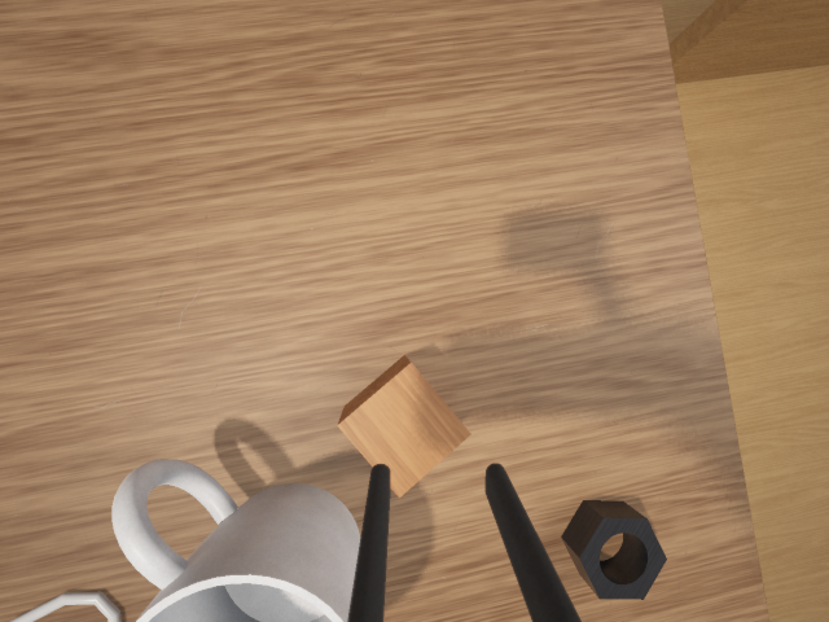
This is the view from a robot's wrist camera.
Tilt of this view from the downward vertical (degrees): 5
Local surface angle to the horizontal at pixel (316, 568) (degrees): 90
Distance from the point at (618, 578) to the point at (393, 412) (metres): 0.144
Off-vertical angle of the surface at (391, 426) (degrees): 90
